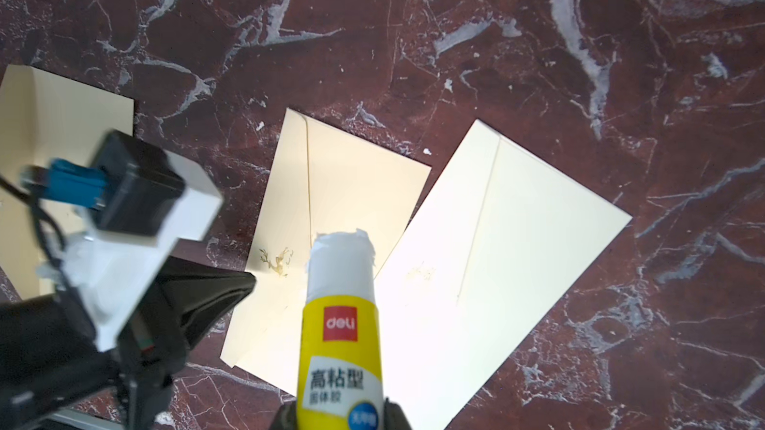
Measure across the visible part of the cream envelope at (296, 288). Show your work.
Physical span ≈ 21.9 cm
Endpoints: (260, 377), (359, 138)
Span in the image = √((359 − 260)² + (377 − 138)²) = 259 px
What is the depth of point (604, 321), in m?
0.221
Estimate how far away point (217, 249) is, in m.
0.285
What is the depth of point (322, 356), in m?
0.090
